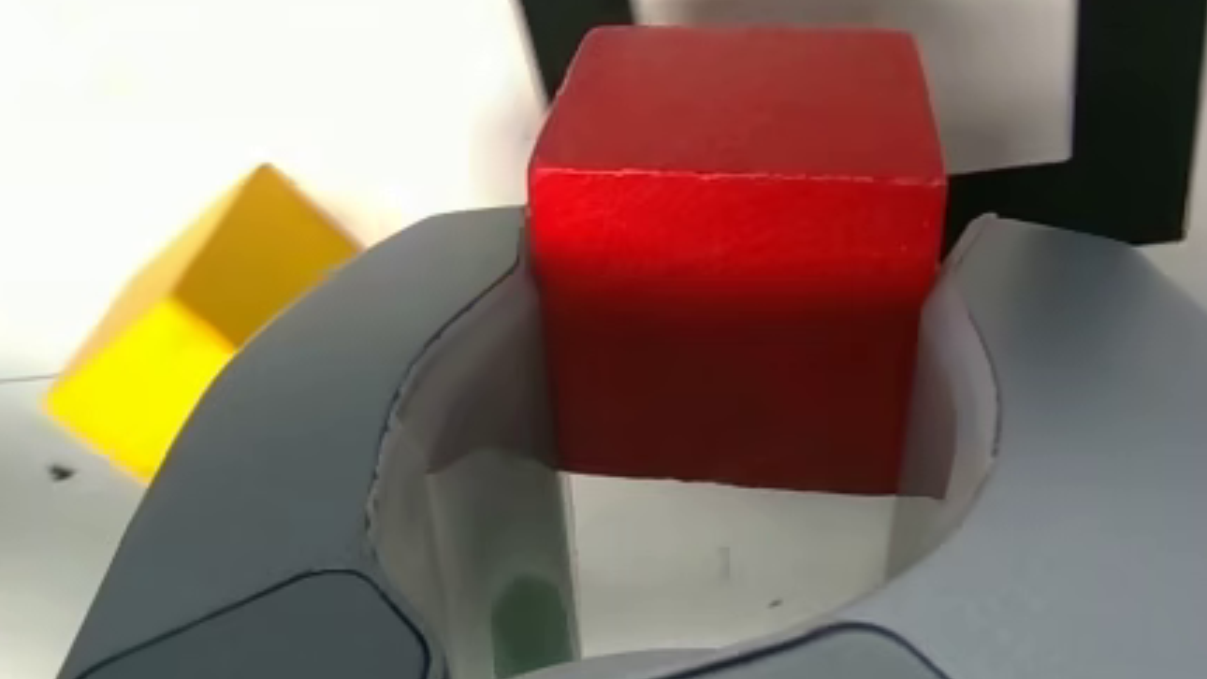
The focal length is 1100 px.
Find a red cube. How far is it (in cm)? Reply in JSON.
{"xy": [739, 242], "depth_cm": 10.4}
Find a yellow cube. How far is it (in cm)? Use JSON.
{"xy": [189, 335], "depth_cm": 16.4}
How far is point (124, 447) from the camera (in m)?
0.18
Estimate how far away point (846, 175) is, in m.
0.10
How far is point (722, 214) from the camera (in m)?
0.10
